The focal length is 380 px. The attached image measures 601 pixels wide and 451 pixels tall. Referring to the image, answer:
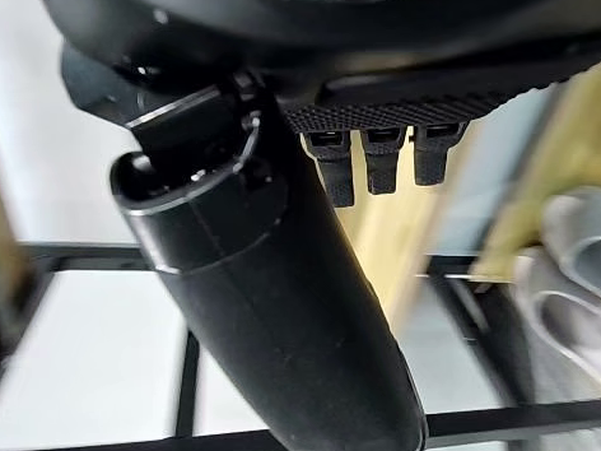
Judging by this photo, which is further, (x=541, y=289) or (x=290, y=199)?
(x=541, y=289)

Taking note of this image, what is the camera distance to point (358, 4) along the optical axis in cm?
4.5

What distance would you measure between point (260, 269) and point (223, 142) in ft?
0.069

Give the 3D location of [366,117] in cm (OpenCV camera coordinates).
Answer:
(1.3, -2.1, 7.3)

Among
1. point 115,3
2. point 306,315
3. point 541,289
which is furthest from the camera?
point 541,289

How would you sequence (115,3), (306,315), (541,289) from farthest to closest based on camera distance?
(541,289), (306,315), (115,3)

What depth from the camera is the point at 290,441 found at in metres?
0.088

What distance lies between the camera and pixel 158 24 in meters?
0.048

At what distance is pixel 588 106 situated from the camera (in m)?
0.464

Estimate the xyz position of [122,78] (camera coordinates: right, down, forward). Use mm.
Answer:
(-25, -21, 58)

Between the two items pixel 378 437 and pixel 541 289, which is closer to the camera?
pixel 378 437

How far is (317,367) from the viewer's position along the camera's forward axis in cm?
7.4

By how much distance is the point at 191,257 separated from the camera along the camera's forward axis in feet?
0.204

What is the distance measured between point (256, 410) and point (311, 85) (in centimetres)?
6.7

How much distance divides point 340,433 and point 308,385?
0.017 meters

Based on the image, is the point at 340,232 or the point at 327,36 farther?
the point at 340,232

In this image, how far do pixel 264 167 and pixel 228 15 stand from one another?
2.1 cm

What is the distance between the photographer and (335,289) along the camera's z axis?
0.071 m

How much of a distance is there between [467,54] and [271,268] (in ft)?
0.140

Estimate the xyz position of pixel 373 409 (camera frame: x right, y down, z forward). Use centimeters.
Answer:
(1.6, 4.0, 8.3)

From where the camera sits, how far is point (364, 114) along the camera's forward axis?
7.0 centimetres

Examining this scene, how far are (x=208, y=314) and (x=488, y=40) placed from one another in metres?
0.059

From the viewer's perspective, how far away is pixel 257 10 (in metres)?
0.045
